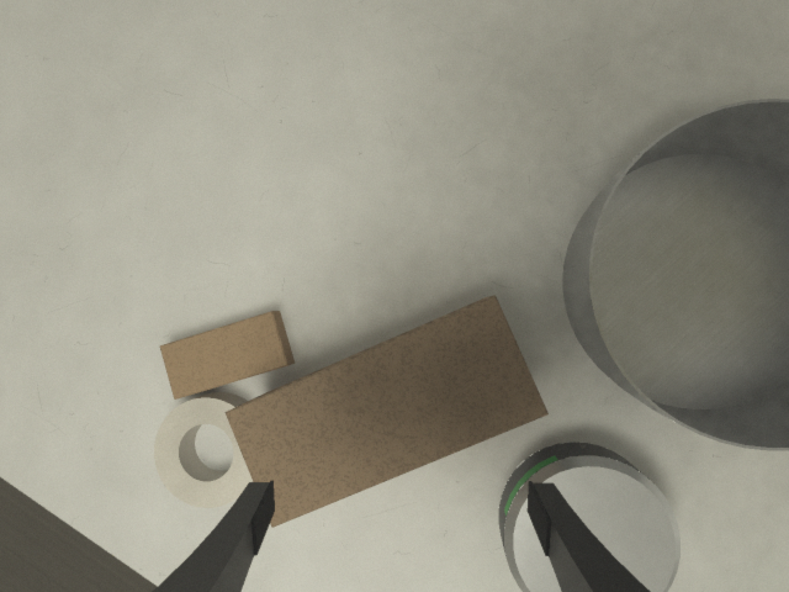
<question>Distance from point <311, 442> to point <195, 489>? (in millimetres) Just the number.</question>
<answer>94</answer>
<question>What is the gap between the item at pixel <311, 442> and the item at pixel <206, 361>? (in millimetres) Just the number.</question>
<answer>9</answer>
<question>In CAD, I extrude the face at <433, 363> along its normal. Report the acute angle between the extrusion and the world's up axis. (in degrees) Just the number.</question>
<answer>0</answer>
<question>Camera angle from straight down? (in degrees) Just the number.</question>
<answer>6</answer>
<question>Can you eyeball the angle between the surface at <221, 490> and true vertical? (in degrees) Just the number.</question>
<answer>90</answer>
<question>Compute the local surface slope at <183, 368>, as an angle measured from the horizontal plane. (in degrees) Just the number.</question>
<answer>0</answer>
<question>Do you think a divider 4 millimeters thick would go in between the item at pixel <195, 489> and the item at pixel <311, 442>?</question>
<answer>yes</answer>
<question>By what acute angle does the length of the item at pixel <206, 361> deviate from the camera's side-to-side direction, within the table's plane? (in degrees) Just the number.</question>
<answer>17</answer>
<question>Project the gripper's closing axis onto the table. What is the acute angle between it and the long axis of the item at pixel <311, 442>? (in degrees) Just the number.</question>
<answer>23</answer>
